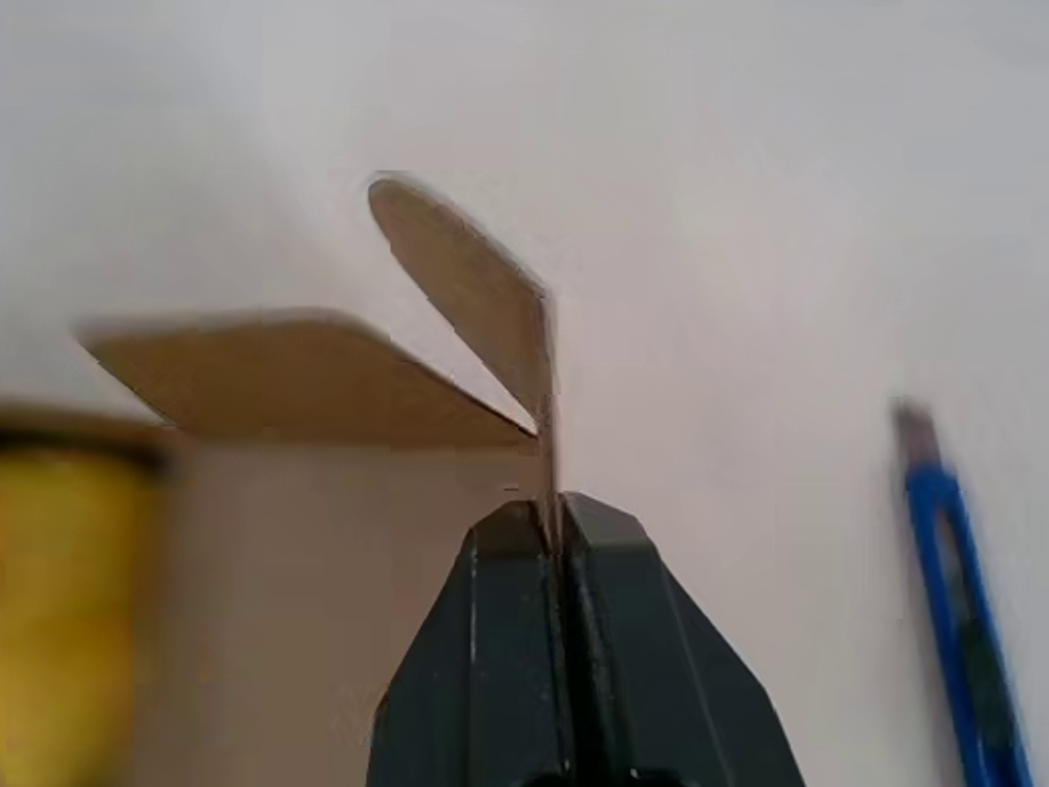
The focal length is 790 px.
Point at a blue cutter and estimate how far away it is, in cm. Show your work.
Pixel: (977, 679)
Opposite edges: (943, 678), (1004, 664)
Size in pixels = √((1004 − 943)² + (678 − 664)²) = 63 px
Actual size ≈ 1.4 cm
Distance from the camera = focal length × actual size / size in pixels = 790 × 1.4 / 63 = 17.6 cm
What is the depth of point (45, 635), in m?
0.17
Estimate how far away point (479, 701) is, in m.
0.06
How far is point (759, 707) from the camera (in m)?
0.06
